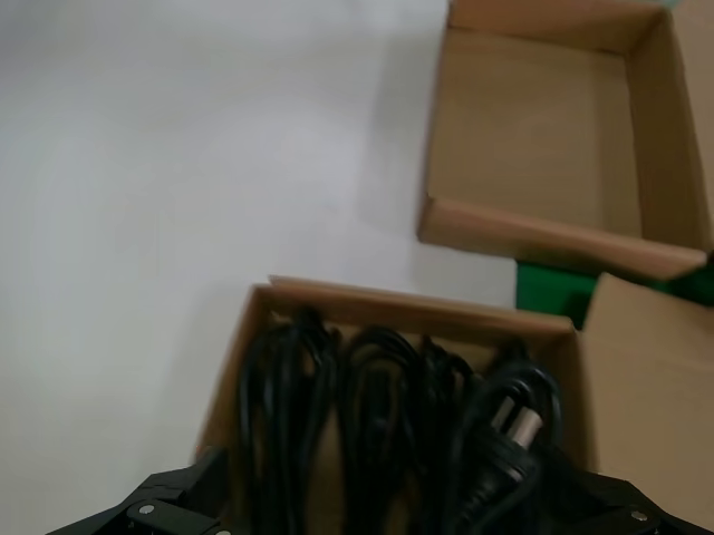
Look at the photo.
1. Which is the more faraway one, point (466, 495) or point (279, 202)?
point (279, 202)
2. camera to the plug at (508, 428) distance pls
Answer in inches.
7.8
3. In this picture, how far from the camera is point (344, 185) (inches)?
13.5
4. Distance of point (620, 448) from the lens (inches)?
9.0
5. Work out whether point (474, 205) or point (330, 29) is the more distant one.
point (330, 29)
